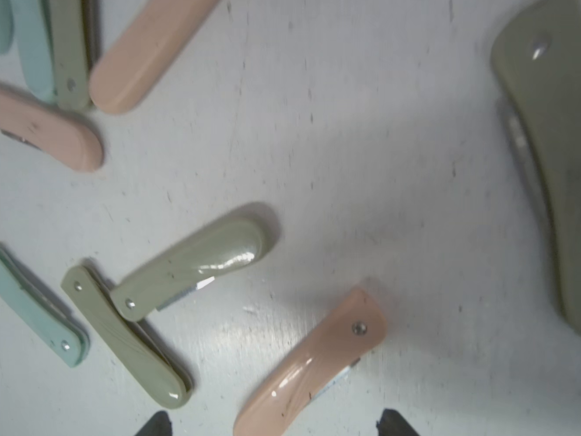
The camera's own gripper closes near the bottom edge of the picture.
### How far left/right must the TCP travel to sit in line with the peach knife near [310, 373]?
right: 0.021 m

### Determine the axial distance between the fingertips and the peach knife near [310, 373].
0.029 m

